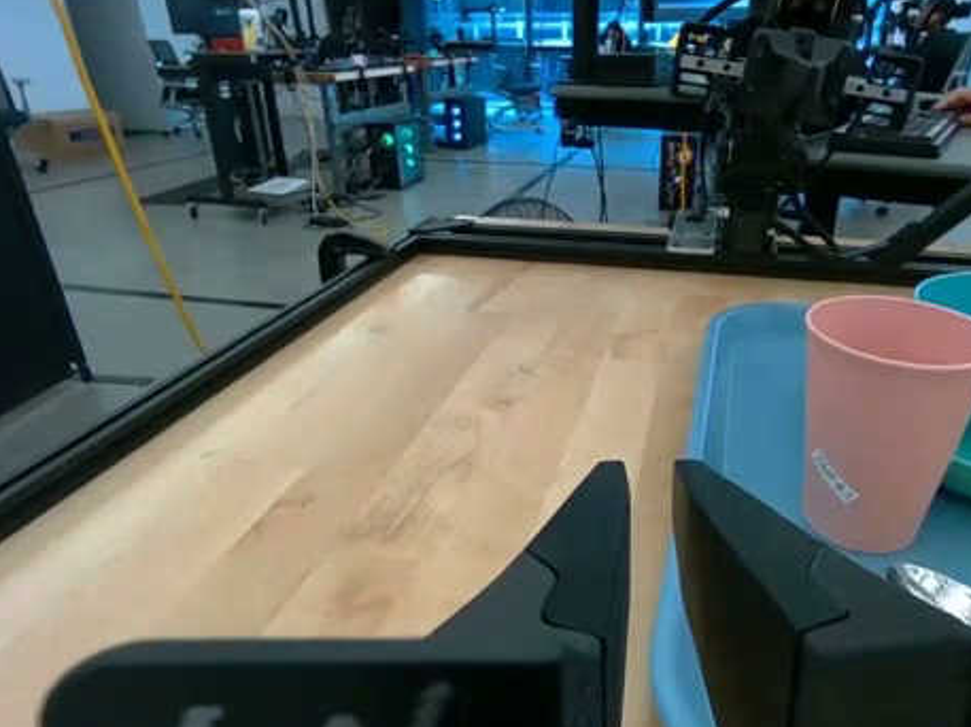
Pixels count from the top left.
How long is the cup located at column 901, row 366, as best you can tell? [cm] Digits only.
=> 12.4
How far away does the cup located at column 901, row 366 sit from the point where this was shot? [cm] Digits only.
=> 28.2
